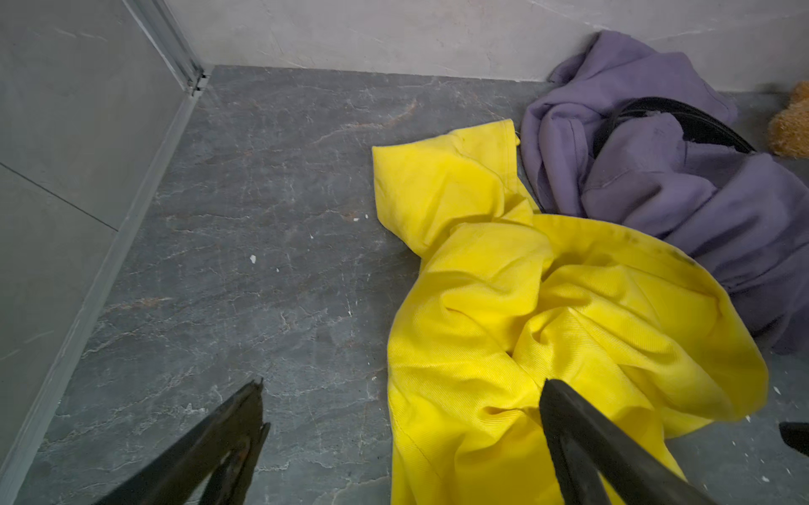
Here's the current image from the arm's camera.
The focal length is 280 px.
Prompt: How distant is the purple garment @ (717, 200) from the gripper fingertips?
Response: Roughly 363 millimeters.

